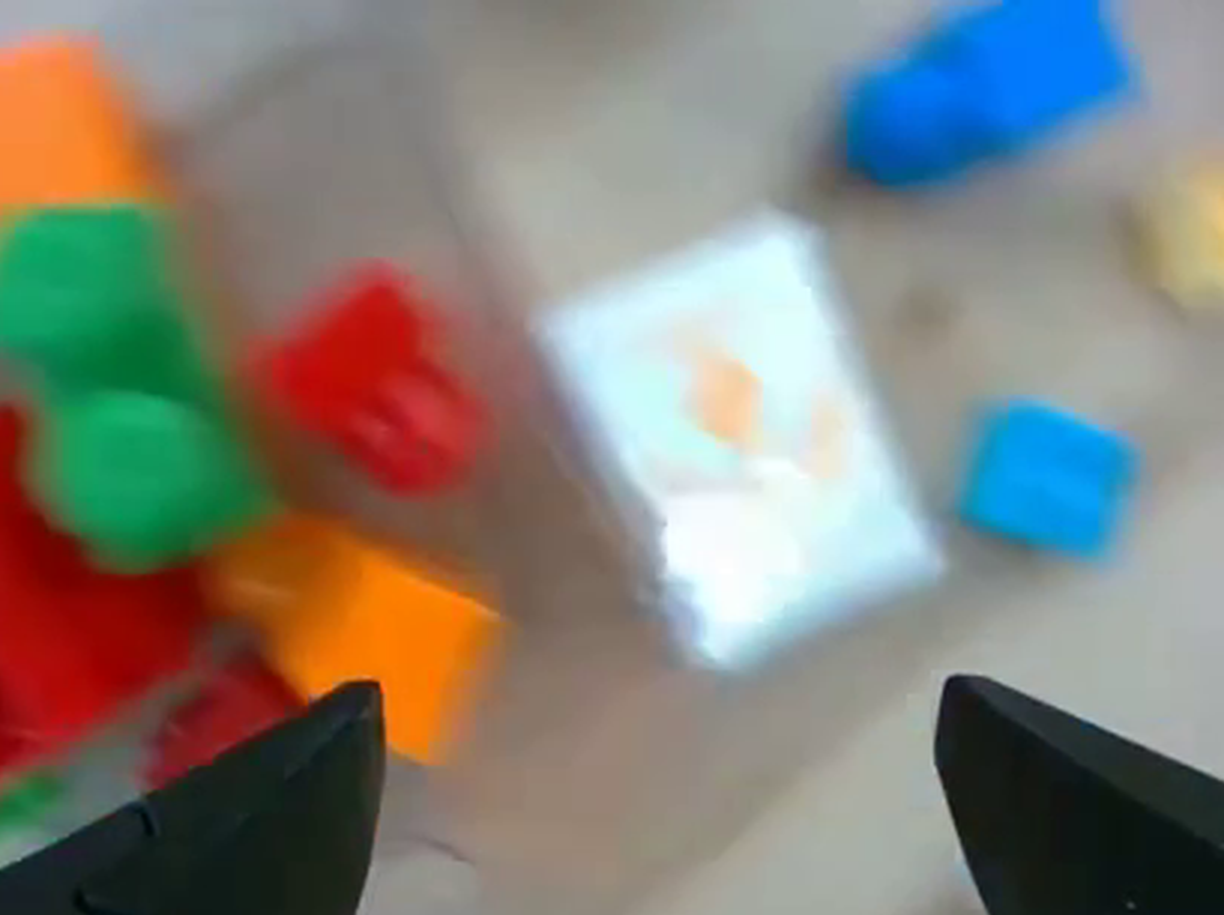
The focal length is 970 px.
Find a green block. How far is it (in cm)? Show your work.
Location: (148, 482)
Endpoints: (42, 211), (177, 556)
Size in the image = √((177 − 42)² + (556 − 211)²) = 370 px
Actual size ≈ 6.0 cm
Depth = focal length × actual size ÷ size in the image = 970 × 6.0 ÷ 370 = 15.7 cm
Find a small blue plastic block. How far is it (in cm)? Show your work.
Location: (1054, 467)
Endpoints: (1029, 541), (1070, 417)
Size in the image = √((1070 − 1029)² + (541 − 417)²) = 131 px
Actual size ≈ 3.2 cm
Depth = focal length × actual size ÷ size in the image = 970 × 3.2 ÷ 131 = 23.7 cm
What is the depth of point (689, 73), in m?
0.238
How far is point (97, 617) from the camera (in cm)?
17.6
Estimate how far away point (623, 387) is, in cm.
22.3
